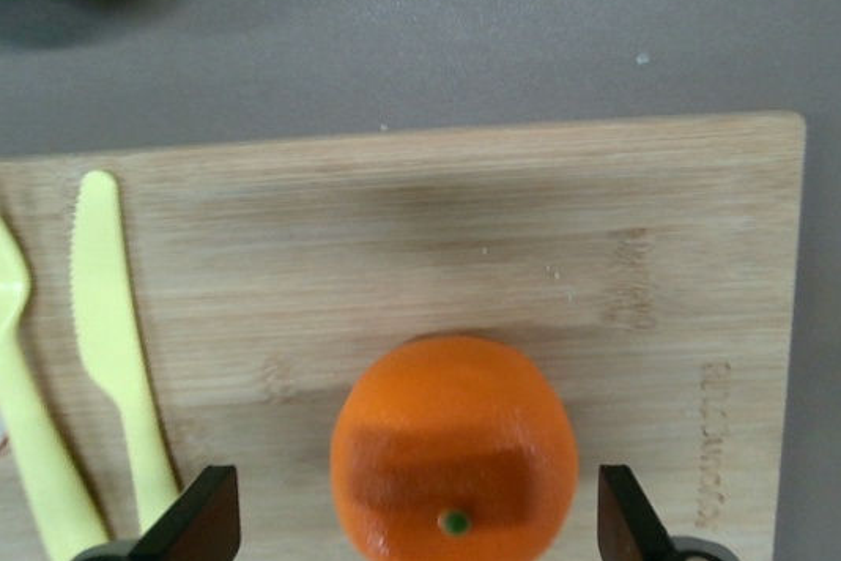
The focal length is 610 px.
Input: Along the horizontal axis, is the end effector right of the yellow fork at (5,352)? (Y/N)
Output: Y
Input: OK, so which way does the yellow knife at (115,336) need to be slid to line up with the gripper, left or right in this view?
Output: right
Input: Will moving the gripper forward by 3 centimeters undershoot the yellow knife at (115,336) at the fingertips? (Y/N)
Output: Y
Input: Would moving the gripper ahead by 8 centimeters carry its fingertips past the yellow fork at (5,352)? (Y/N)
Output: Y
